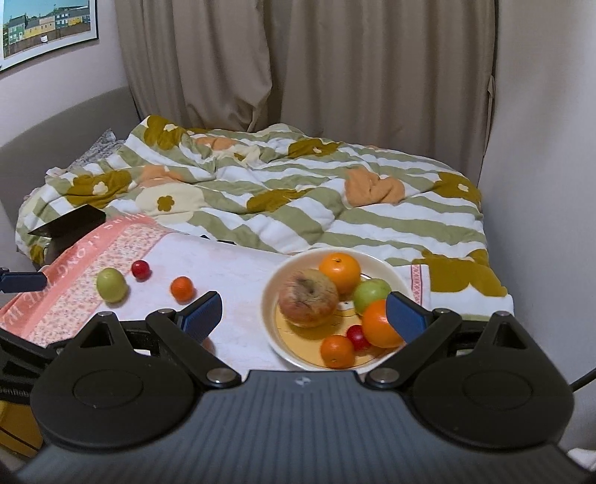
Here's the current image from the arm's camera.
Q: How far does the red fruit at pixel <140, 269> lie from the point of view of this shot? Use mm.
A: 399 millimetres
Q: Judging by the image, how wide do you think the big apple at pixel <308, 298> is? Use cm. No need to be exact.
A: 7 centimetres
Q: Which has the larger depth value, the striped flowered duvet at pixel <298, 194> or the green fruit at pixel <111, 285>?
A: The striped flowered duvet
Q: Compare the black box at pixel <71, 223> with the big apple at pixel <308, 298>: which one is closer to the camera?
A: The big apple
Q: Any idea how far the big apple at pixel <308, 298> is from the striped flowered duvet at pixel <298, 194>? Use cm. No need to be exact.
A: 64 centimetres
